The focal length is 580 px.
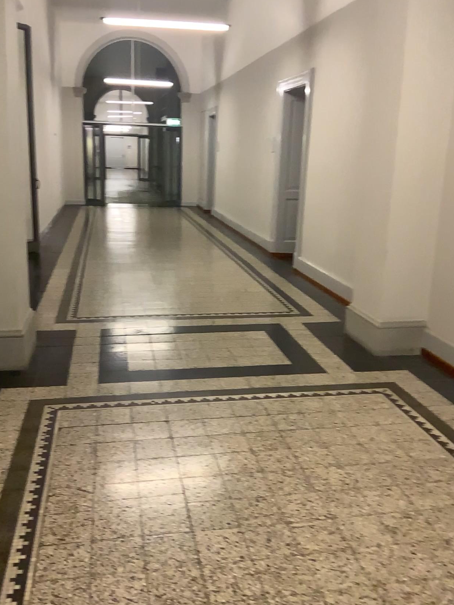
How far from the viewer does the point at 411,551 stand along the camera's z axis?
235 centimetres

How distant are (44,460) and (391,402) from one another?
2088mm

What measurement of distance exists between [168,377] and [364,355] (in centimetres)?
156

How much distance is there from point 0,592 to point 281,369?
2494 millimetres

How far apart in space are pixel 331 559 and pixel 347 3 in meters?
4.30

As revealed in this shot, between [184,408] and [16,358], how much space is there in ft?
4.38

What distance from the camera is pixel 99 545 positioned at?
2.30 metres

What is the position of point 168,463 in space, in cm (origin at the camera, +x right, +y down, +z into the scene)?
(-29, 79, 292)

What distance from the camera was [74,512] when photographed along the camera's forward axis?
250 cm

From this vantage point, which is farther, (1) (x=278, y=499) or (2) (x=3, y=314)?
(2) (x=3, y=314)

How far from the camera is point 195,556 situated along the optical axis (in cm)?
227

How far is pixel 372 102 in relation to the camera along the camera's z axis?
453cm

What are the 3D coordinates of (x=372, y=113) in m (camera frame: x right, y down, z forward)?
(1.14, -1.49, 4.54)

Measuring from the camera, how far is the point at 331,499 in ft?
8.75

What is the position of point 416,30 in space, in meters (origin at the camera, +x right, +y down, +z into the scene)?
(1.35, -1.94, 4.09)

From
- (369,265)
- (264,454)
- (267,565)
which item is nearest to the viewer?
(267,565)

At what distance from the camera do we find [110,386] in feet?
12.5

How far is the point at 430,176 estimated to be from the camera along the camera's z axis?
168 inches

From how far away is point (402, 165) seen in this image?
171 inches

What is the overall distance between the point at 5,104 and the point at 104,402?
6.54 ft

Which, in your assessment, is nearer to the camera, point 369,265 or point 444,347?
point 444,347

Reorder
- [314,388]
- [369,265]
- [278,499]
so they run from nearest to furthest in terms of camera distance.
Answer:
[278,499] < [314,388] < [369,265]
